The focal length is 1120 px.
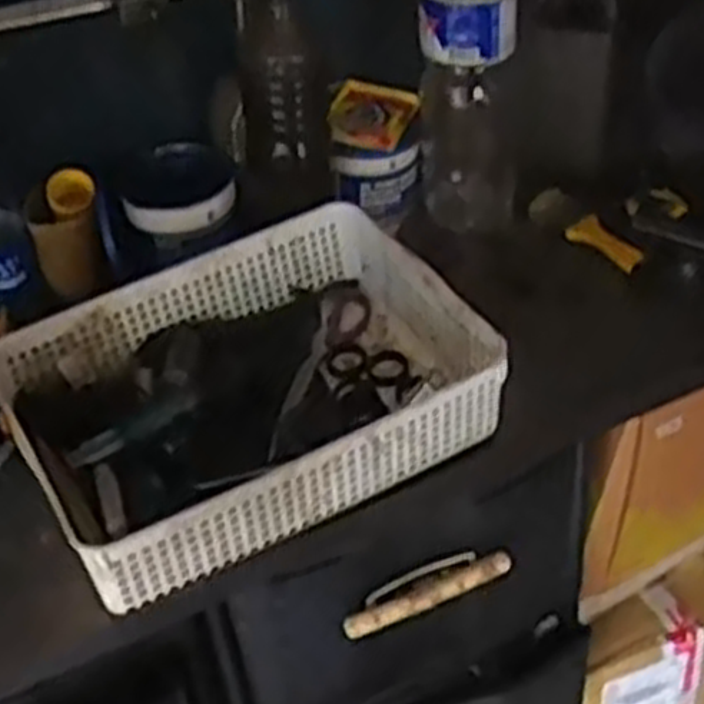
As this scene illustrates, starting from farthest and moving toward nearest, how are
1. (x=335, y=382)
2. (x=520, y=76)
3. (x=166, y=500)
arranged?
1. (x=520, y=76)
2. (x=335, y=382)
3. (x=166, y=500)

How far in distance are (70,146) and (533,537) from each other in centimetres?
51.9

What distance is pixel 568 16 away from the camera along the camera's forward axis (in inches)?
43.30

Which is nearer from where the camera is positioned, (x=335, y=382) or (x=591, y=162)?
(x=335, y=382)

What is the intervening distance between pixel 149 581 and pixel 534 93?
0.56 metres

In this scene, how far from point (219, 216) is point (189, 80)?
0.13m

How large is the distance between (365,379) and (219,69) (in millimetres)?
316

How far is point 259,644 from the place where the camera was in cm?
88.8

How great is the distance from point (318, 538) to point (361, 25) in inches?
19.53

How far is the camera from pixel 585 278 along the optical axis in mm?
1011

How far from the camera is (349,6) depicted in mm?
1035

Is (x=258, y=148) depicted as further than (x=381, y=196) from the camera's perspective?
No

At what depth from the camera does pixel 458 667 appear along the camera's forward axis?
98.9cm

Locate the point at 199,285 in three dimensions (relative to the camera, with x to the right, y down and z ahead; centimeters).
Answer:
(-12.7, -5.6, 93.1)

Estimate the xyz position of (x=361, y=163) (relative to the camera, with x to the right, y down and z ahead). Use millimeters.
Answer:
(8, -172, 1011)

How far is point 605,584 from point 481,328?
41.7 cm

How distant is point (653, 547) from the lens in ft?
3.72

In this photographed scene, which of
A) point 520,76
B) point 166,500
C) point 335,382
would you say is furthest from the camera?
point 520,76

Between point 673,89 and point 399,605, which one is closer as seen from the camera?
point 399,605

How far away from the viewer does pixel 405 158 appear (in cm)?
103.2

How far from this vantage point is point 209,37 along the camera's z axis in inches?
38.22

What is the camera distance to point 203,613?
81.6 centimetres

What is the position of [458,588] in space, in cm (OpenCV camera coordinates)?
(8.3, 18.4, 88.6)
